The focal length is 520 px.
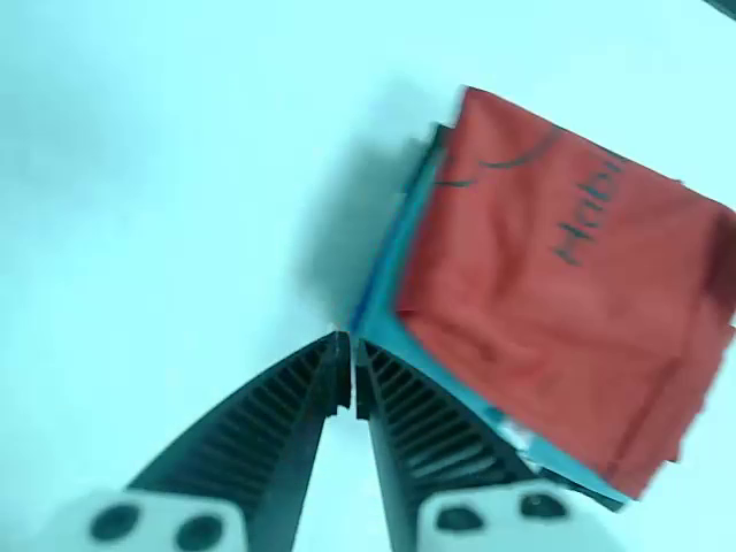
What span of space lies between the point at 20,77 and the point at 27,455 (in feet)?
0.597

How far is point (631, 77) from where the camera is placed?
1.135 feet

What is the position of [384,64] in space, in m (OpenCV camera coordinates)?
(0.003, -0.123, 0.303)

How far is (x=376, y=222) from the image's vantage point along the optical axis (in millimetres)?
293

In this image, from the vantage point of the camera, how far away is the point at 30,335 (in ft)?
0.807

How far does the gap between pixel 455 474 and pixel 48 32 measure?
29.2 cm

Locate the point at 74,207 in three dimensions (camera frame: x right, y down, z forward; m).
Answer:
(-0.150, -0.034, 0.255)

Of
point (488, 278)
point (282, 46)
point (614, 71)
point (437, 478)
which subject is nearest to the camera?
point (437, 478)

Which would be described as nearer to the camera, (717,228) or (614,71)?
(717,228)

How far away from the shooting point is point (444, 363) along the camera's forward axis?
0.237 meters

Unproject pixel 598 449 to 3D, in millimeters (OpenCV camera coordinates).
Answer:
(109, 86, 259)

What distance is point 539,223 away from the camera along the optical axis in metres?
0.247

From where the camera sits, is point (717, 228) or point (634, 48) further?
point (634, 48)

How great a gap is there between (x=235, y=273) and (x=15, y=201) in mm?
107

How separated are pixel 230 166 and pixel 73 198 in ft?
0.252

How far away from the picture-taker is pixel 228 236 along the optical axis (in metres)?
0.273

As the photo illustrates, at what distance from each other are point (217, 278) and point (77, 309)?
0.066 meters

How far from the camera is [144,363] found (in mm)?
258

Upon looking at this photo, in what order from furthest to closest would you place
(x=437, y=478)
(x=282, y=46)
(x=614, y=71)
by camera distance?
1. (x=614, y=71)
2. (x=282, y=46)
3. (x=437, y=478)

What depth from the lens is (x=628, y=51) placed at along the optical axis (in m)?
0.347

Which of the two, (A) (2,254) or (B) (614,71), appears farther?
(B) (614,71)

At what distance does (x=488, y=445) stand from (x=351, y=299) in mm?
198

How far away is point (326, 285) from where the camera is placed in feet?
0.929
